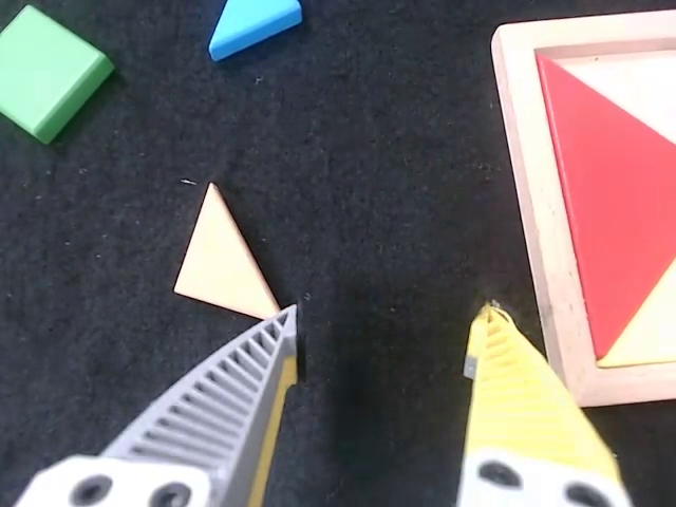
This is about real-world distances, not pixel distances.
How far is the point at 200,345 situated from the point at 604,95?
149 mm

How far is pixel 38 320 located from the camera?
14.8 cm

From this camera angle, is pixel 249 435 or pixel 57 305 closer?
pixel 249 435

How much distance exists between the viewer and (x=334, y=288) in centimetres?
14.7

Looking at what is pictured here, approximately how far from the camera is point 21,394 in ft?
0.470

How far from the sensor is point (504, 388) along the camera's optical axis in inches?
3.92

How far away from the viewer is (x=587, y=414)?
0.136 meters

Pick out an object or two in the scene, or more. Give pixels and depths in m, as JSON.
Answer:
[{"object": "pale triangle", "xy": [222, 260], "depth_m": 0.141}, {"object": "tray", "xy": [523, 201], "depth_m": 0.149}]

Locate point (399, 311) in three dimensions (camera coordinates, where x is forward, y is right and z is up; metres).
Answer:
(0.145, 0.022, -0.019)

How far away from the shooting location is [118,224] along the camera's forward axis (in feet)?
0.502

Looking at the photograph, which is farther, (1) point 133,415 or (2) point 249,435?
(1) point 133,415

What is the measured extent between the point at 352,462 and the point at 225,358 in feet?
0.183

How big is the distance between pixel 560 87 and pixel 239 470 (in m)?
0.143

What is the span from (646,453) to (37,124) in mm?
205

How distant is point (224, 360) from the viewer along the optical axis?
4.18 inches

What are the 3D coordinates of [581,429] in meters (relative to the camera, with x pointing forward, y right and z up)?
(0.086, 0.046, -0.033)

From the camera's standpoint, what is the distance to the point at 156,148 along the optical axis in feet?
0.518

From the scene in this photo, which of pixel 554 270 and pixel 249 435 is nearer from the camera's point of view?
pixel 249 435
